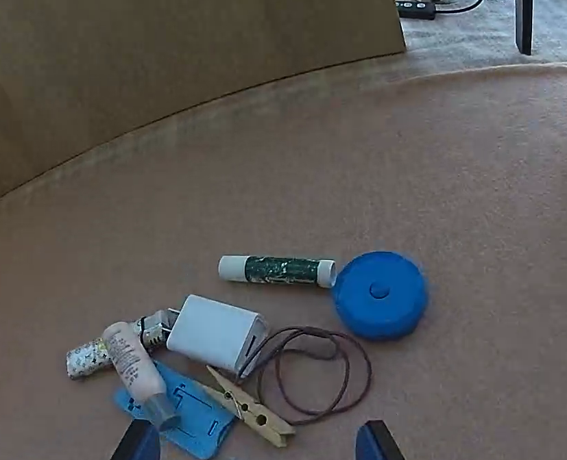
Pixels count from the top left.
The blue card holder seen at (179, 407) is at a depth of 217 millimetres.
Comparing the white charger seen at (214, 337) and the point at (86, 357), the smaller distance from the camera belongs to the white charger seen at (214, 337).
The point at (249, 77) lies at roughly 379 millimetres from the camera.
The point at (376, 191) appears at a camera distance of 272 millimetres.
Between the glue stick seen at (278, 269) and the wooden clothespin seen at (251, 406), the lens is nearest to the wooden clothespin.
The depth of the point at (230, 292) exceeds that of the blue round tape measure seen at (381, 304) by 48 millimetres.
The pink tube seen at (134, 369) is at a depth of 216 millimetres.
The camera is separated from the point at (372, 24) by 341 millimetres.
